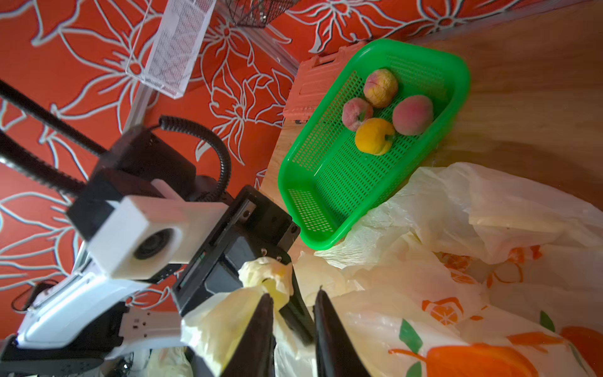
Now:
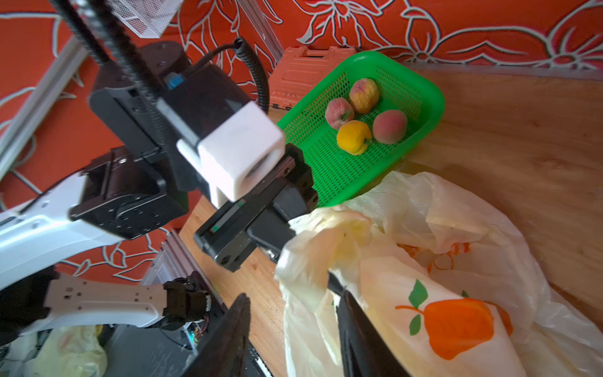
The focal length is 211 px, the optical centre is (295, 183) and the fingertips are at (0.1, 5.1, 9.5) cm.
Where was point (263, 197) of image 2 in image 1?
[217, 249]
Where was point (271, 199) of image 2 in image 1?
[222, 251]
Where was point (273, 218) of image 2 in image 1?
[225, 270]
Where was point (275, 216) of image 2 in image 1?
[226, 268]
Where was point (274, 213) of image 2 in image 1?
[226, 264]
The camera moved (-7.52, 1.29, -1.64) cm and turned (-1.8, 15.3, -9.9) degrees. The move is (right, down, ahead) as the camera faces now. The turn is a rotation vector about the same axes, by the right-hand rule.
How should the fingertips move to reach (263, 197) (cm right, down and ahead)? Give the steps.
Match in image 1: (217, 249)
Lens distortion: small
With the camera's turn undone = (217, 249) rotated by (1.8, -15.3, 9.9) degrees = (133, 230)
Parallax in x = 133 - 263 = -130 px
Pixels from centre = 133 - 295 = -162 px
Depth = (focal length · move right - pixels from centre · move ahead) / parallax = (211 · (-7.52) - (-162) · (-1.64)) / (-130) = (-1586.72 - 265.68) / (-130) = -1852.4 / (-130) = 14.2 cm
Right of the camera = (x - centre x) · depth / focal length = (263 - 295) · 14.2 / 211 = -2.2 cm
Down from the camera = (y - centre y) · depth / focal length = (197 - 183) · 14.2 / 211 = 0.9 cm
From the fingertips = (right, down, depth) - fingertips = (-2.2, 0.9, 14.2) - (0.1, 5.1, 9.5) = (-2.3, -4.2, 4.7) cm
Between the fingers? no
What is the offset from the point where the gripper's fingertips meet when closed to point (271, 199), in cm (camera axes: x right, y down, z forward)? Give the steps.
Match in image 1: (222, 251)
Lens distortion: small
With the camera's turn undone = (222, 251) rotated by (1.8, -15.3, 9.9) degrees = (140, 233)
Parallax in x = 140 - 271 = -131 px
Pixels from centre = 140 - 295 = -155 px
Depth = (focal length · move right - pixels from centre · move ahead) / parallax = (211 · (-7.52) - (-155) · (-1.64)) / (-131) = (-1586.72 - 254.2) / (-131) = -1840.92 / (-131) = 14.1 cm
Right of the camera ≈ -1.5 cm
Down from the camera ≈ 0.9 cm
From the fingertips = (right, down, depth) - fingertips = (-1.5, 0.9, 14.1) - (0.1, 5.1, 9.5) = (-1.6, -4.2, 4.6) cm
Between the fingers? no
